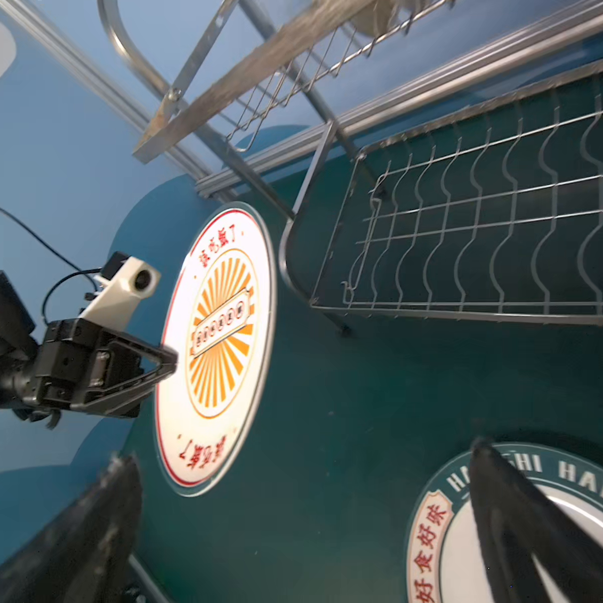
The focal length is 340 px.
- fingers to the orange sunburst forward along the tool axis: 13cm
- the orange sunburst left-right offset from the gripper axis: 6cm left
